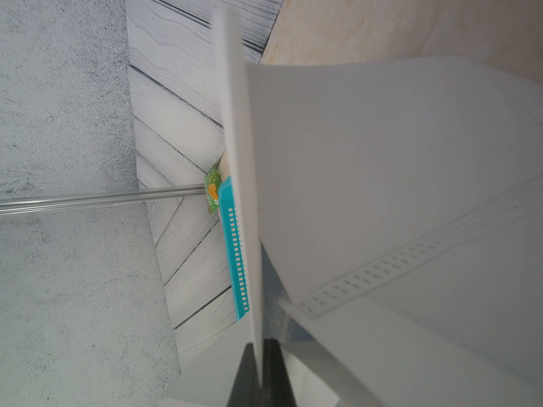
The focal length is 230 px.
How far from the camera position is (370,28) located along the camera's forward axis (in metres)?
0.290

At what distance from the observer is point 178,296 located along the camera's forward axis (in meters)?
0.731

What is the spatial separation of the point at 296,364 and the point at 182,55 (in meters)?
0.510

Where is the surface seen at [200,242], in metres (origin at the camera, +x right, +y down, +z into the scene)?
(-0.253, 0.131, 0.781)

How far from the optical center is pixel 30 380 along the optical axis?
0.489m

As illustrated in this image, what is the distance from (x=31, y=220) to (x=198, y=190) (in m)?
0.474

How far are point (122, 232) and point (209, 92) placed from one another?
52.0 cm

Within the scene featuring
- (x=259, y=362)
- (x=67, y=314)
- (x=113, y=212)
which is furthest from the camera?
(x=113, y=212)

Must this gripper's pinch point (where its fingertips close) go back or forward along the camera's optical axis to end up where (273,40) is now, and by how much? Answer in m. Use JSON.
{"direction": "forward", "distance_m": 0.348}

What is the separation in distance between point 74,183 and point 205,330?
56.6cm

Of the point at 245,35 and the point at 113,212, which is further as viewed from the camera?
the point at 113,212

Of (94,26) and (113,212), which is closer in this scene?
(94,26)

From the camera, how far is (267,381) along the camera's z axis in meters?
0.069

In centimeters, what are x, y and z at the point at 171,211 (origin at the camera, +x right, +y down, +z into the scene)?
(-35.8, 2.9, 78.3)

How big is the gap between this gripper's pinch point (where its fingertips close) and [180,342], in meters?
0.769

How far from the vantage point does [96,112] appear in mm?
476

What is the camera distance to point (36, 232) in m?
0.596

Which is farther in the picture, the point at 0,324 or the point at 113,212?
the point at 113,212

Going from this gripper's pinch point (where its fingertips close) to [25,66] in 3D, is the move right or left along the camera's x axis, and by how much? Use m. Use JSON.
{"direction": "left", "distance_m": 0.408}

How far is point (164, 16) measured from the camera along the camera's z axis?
380mm

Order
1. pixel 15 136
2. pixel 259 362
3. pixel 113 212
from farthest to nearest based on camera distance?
pixel 113 212, pixel 15 136, pixel 259 362

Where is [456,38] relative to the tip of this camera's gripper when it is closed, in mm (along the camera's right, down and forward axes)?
(172, -194, 134)

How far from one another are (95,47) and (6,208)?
1.671ft

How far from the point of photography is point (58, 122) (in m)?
0.461

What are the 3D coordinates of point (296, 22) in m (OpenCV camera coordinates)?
(0.039, -0.272, 0.387)

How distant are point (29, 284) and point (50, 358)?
187mm

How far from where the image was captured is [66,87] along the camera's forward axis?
41.6cm
